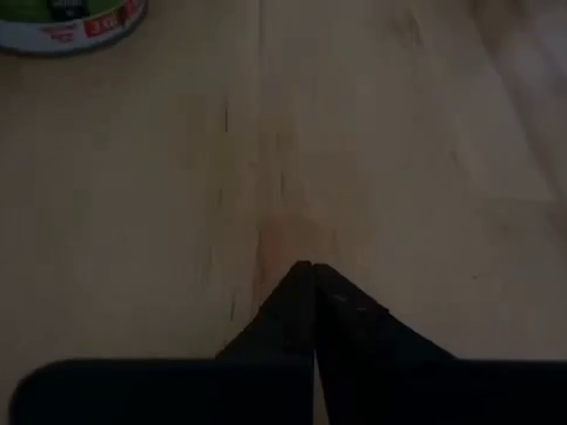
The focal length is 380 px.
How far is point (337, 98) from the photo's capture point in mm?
169

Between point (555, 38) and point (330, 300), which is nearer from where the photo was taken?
point (330, 300)

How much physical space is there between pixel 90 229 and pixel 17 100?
0.196ft

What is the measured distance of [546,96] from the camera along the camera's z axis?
203 millimetres

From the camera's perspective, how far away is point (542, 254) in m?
0.147

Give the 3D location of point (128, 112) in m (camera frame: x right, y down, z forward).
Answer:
(-0.058, -0.037, 0.143)

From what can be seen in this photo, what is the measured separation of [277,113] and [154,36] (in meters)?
0.067

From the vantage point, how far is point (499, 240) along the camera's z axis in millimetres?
147

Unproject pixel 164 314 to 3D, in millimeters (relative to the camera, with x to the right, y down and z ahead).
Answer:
(-34, 29, 108)

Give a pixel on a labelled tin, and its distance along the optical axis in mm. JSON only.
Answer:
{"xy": [38, 18], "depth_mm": 140}

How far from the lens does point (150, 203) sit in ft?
0.412

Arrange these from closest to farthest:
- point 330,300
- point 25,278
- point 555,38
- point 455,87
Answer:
point 330,300, point 25,278, point 455,87, point 555,38

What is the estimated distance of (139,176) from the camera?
13.0 centimetres

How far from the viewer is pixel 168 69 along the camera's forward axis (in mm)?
159

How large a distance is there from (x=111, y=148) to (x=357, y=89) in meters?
0.108

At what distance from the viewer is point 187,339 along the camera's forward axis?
10.6 cm

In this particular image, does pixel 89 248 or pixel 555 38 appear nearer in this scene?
pixel 89 248

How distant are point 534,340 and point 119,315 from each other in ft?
0.438
